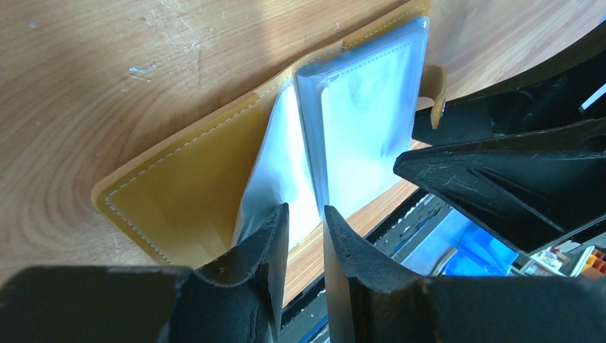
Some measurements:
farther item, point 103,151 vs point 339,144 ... point 339,144
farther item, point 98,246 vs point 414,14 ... point 414,14
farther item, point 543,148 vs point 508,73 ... point 508,73
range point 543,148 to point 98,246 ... 172 millimetres
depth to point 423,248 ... 474 millimetres
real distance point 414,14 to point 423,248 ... 397 millimetres
